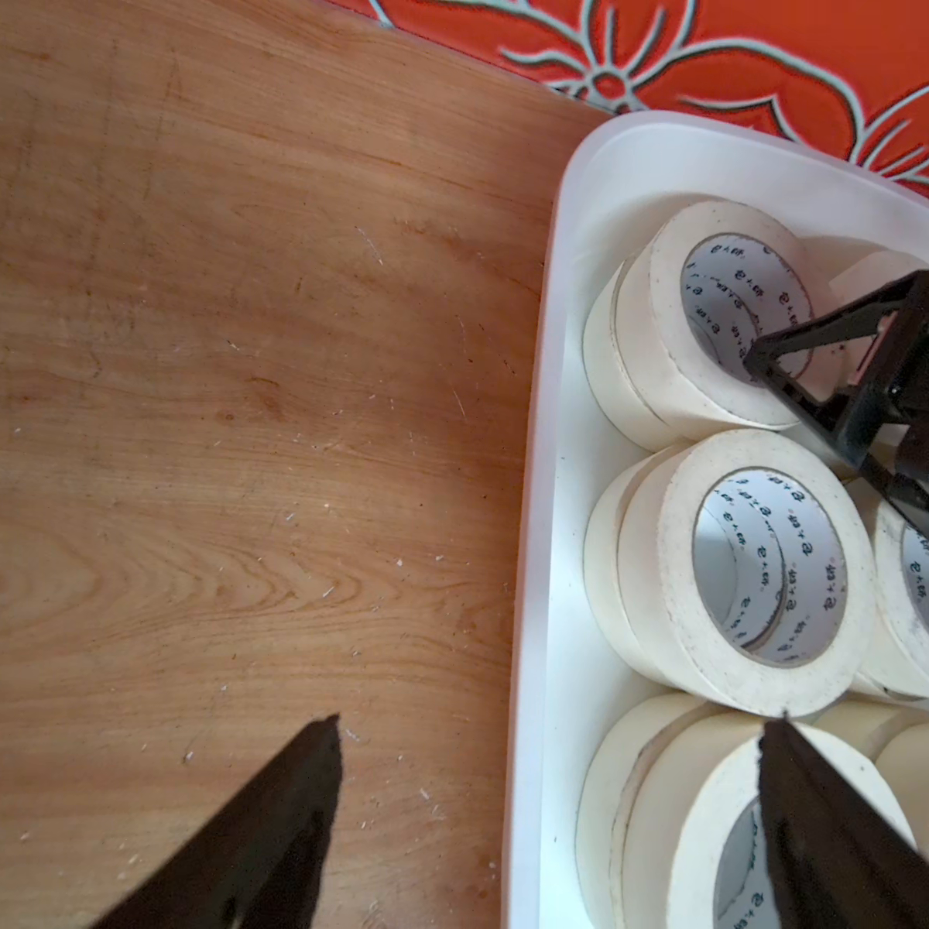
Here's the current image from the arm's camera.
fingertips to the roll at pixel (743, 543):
21.6 centimeters
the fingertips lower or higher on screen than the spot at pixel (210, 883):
higher
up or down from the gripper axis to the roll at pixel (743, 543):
down
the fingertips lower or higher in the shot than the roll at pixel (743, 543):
lower
